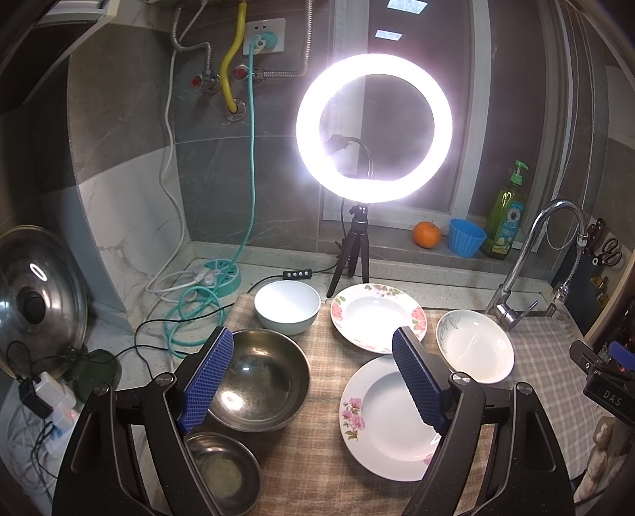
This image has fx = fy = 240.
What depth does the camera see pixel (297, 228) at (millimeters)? About 574 millimeters from the camera.
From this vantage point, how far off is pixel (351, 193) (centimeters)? 40.4 centimeters from the camera.
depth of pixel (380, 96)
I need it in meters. Roughly 0.482 meters from the viewpoint.
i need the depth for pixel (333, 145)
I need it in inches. Looks like 16.3 inches.
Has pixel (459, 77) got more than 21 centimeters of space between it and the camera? Yes
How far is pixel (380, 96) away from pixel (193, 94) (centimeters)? About 44.0 centimeters, straight-line.
